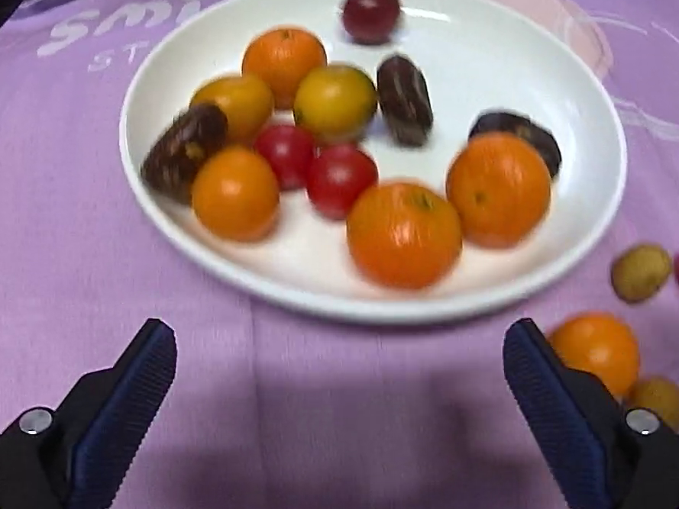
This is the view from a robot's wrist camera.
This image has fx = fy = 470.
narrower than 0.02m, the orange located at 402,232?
nope
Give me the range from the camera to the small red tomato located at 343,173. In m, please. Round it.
about 0.19m
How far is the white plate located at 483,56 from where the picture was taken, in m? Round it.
about 0.28m
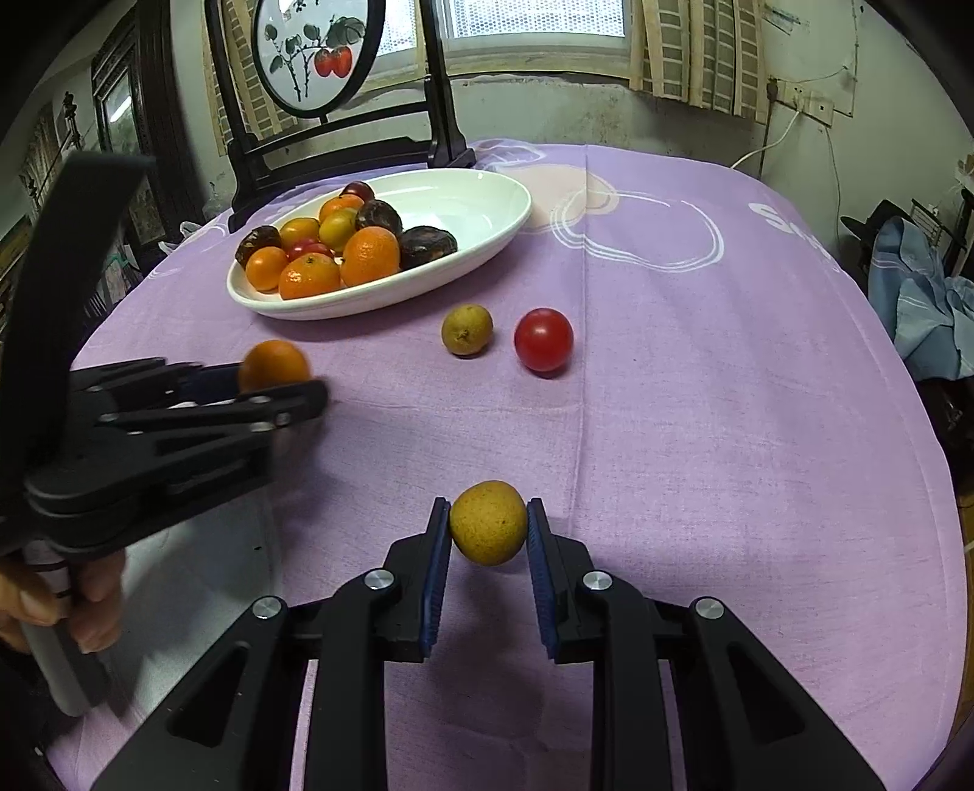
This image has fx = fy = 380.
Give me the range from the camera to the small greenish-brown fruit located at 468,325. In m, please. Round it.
about 0.18m
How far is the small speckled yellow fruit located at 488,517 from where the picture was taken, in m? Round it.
about 0.11m
